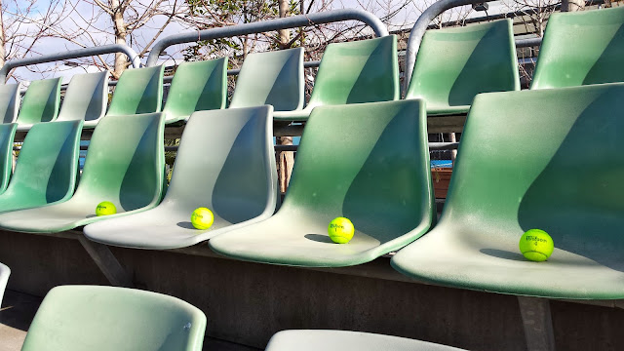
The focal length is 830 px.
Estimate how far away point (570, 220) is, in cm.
190.2
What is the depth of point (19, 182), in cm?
283.8
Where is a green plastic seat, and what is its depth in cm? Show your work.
Position in the image: (347, 186)
Opposite edges: (250, 260), (425, 128)
Span in pixels = sqrt((425 - 250)^2 + (260 - 128)^2) = 219 px
Actual span: about 56.0 cm
Depth = focal length * actual span / span in pixels = 830 * 56.0 / 219 = 212.2 cm
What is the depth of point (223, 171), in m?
2.35
